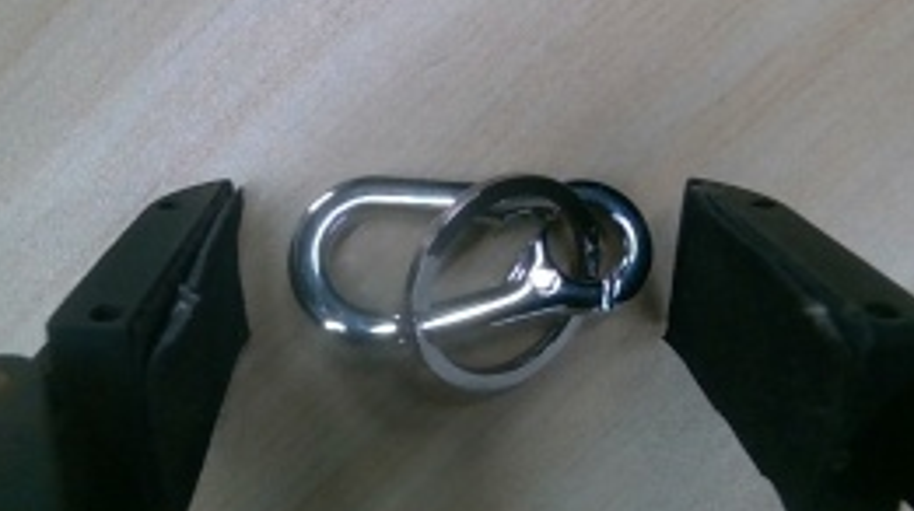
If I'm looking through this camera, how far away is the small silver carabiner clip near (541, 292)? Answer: 0.102 m.
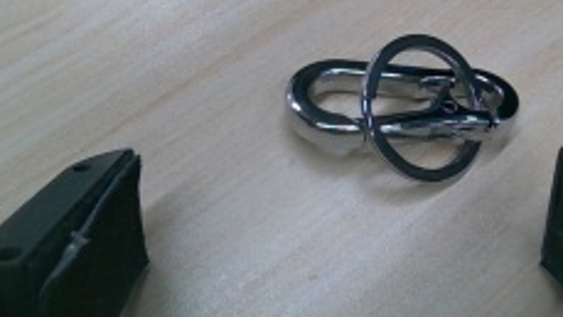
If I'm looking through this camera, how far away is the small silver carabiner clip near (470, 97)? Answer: 0.112 m.
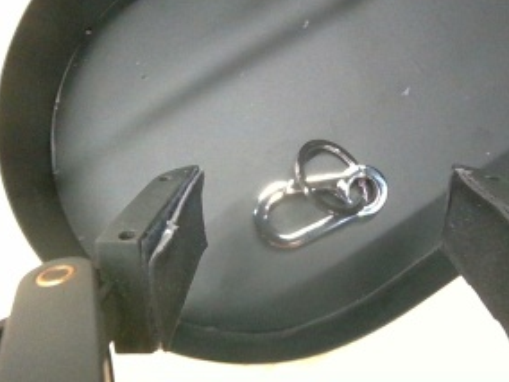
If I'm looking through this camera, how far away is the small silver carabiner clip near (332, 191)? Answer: 0.145 m.
